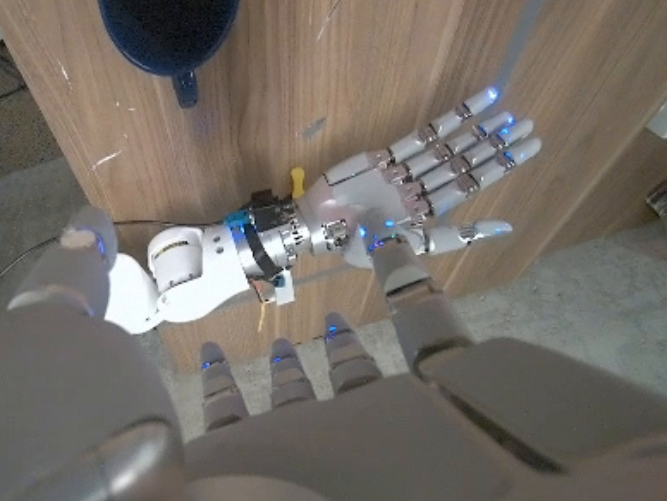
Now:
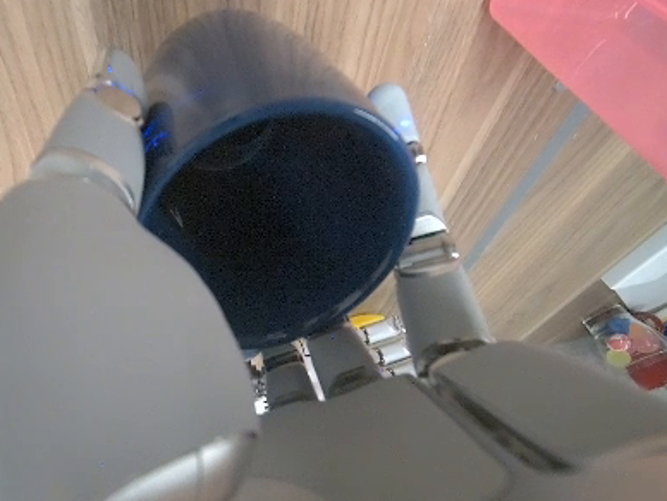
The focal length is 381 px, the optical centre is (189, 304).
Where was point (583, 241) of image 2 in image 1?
[615, 75]
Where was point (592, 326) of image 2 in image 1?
[656, 202]
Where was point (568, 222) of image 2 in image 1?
[591, 50]
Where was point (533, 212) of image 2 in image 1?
[548, 39]
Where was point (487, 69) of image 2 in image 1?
out of view
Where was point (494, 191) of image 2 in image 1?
[499, 16]
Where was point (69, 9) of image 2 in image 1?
out of view
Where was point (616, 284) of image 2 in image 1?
out of view
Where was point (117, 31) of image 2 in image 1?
out of view
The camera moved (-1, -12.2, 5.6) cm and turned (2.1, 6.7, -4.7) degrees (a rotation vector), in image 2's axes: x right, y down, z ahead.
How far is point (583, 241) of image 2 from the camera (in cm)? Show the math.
Same point in image 1: (615, 75)
Lens distortion: small, but non-square pixels can throw off triangulation
Estimated depth: about 45.7 cm
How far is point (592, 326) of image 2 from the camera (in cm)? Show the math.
Same point in image 1: (656, 202)
Lens distortion: small, but non-square pixels can throw off triangulation
Estimated depth: about 78.6 cm
